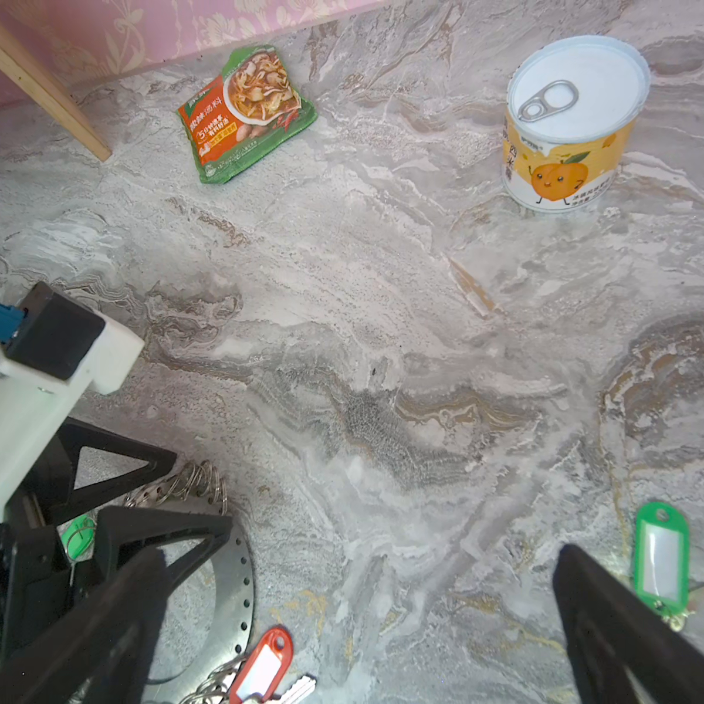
Does moving the lone green key at 660,558 rightward, as the camera sees it, eat into the gap between it and the red key at 266,662? No.
Is the red key at 266,662 the wrong answer to 'which is more to the right in this image, the red key at 266,662 or the lone green key at 660,558?' Yes.
